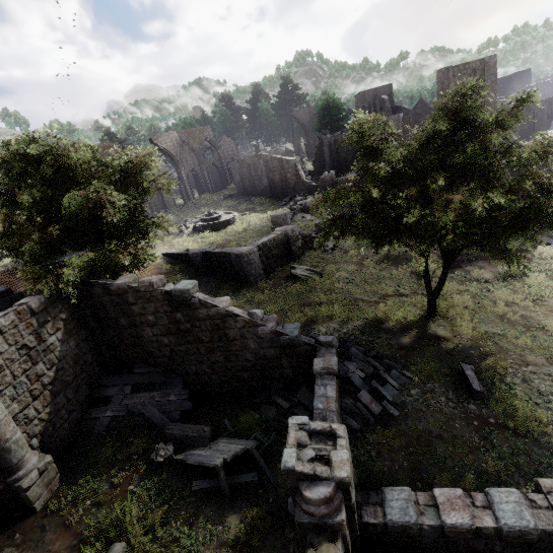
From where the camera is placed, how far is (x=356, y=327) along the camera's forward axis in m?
15.9

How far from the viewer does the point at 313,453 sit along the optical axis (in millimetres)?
7206

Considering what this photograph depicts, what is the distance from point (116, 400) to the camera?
12380 mm

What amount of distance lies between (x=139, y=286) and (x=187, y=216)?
29.6 m

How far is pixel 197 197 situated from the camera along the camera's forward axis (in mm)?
53195

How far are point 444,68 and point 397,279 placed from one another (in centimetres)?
3159

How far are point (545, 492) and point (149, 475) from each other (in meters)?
10.3

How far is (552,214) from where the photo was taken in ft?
38.3

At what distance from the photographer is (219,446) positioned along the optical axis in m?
10.1

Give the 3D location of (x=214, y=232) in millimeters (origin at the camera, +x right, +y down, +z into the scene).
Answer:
(-6348, -4478, 32869)

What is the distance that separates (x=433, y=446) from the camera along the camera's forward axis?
1004cm

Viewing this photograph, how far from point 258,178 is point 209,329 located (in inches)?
1405

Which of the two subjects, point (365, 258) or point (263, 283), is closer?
point (263, 283)

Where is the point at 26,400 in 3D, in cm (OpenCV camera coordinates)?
(-787, 388, 1005)

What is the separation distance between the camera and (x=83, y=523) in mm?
8736

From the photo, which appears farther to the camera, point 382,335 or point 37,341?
point 382,335

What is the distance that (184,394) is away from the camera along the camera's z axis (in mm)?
12633

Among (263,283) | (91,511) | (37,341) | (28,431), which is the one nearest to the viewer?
(91,511)

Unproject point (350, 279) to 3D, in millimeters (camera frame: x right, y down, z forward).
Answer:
(4748, 169, 21094)

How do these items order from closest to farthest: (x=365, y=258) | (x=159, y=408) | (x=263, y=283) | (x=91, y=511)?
(x=91, y=511) < (x=159, y=408) < (x=263, y=283) < (x=365, y=258)

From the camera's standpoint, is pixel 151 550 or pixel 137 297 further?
pixel 137 297

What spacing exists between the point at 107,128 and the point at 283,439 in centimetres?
6539

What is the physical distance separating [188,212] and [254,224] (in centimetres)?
1235
